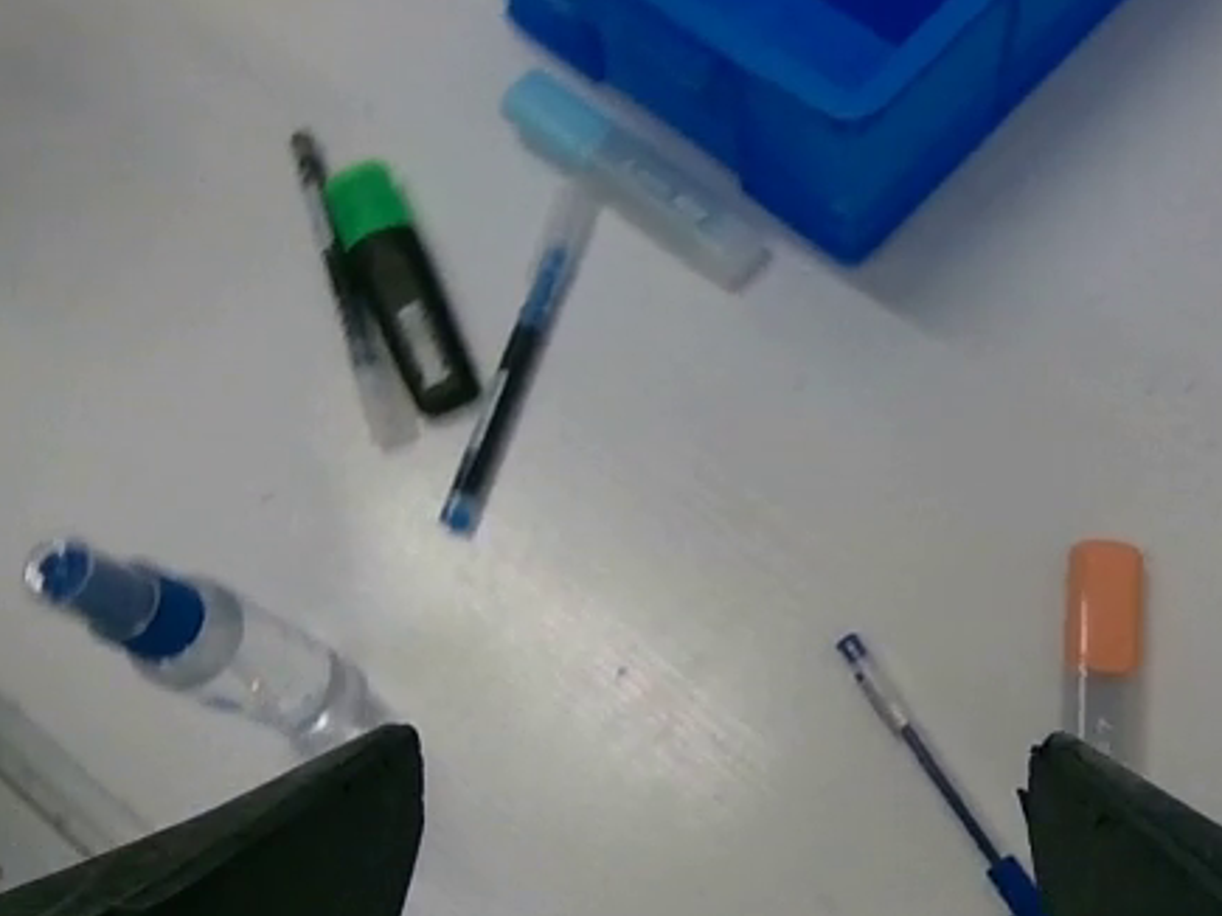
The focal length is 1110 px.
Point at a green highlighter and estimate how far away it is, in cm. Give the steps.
Location: (391, 276)
Endpoints: (367, 304), (436, 274)
Size in pixels = √((436 - 367)² + (304 - 274)²) = 75 px
Physical size ≈ 2.7 cm
Depth = focal length × physical size / size in pixels = 1110 × 2.7 / 75 = 40.0 cm
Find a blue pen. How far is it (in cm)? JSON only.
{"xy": [574, 214], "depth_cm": 41.6}
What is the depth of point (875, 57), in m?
0.423
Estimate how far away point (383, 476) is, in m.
0.390
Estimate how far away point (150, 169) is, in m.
0.437
